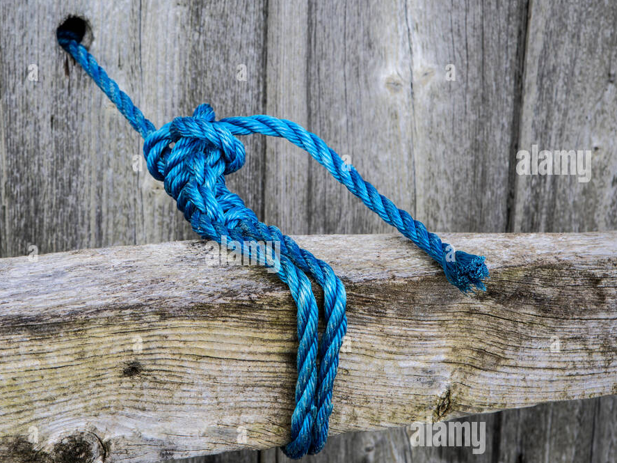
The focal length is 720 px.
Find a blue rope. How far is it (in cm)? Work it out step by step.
Location: (238, 224)
Edges: (71, 32), (343, 333)
Span in pixels = √((343 − 71)² + (333 − 32)²) = 406 px
Real span ≈ 20.0 cm
Depth = focal length × real span ÷ span in pixels = 720 × 20.0 ÷ 406 = 35.5 cm
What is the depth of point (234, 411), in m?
0.33
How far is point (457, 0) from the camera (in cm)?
50.3
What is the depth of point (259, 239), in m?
0.34
